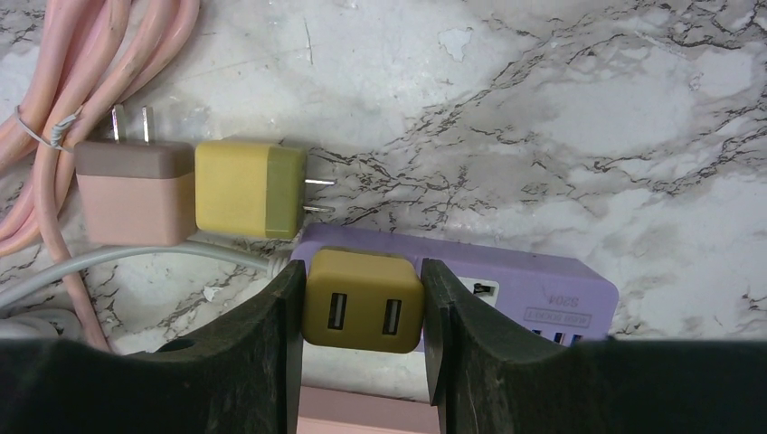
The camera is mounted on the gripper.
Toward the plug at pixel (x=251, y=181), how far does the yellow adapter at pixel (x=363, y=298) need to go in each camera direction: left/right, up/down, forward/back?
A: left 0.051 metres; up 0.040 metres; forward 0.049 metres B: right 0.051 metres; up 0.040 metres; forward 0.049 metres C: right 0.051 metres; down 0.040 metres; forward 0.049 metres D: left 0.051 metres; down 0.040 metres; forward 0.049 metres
A: left 0.051 metres; up 0.040 metres; forward 0.049 metres
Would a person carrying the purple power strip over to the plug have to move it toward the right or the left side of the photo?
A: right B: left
B: left
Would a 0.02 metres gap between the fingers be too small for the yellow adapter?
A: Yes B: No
A: Yes
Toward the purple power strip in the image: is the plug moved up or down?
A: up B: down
B: down
